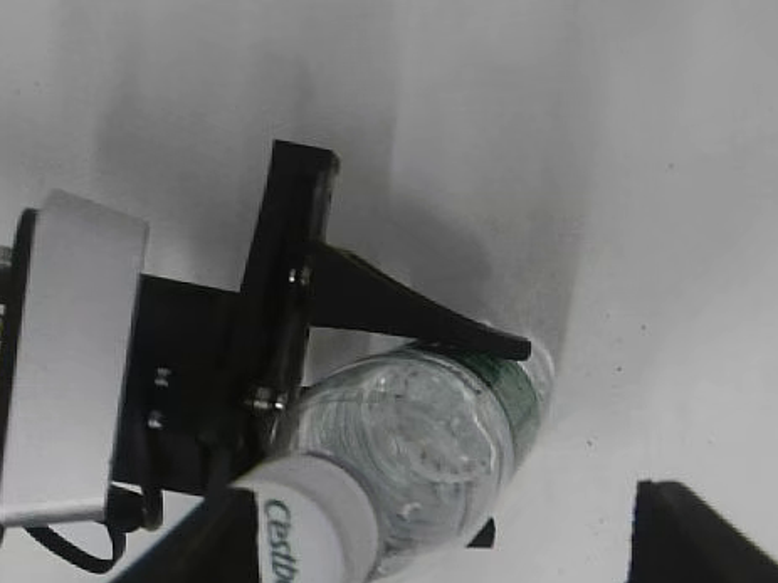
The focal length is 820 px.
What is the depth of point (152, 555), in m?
0.095
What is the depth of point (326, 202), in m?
0.257
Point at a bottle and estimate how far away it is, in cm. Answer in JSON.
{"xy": [400, 452], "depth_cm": 20.1}
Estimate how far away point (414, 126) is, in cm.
29.9
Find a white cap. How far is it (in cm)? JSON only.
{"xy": [318, 545], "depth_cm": 14.4}
